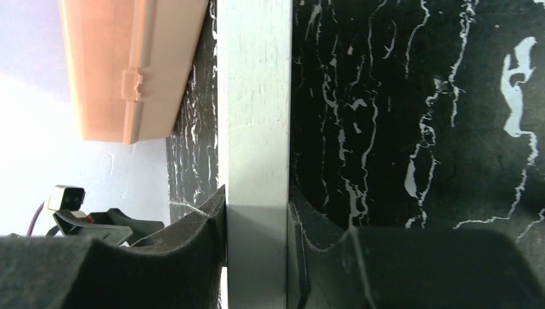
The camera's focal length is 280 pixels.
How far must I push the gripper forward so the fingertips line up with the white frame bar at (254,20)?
0.6 in.
